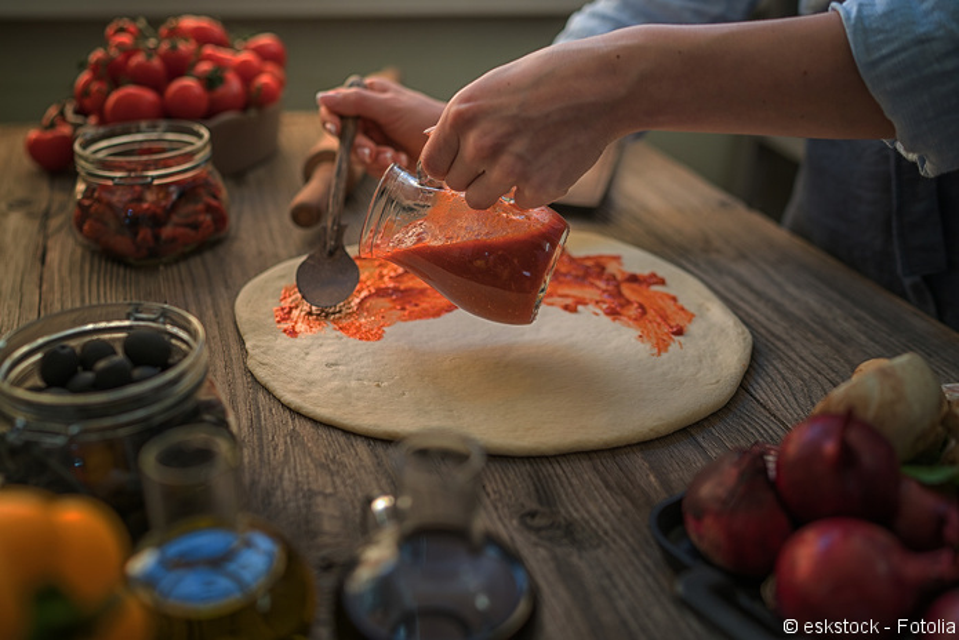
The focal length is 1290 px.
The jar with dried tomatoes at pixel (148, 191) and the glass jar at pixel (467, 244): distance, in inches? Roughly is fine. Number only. 11
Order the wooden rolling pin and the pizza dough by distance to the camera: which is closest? pizza dough
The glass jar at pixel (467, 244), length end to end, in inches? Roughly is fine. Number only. 5
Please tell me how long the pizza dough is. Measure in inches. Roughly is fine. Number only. 12
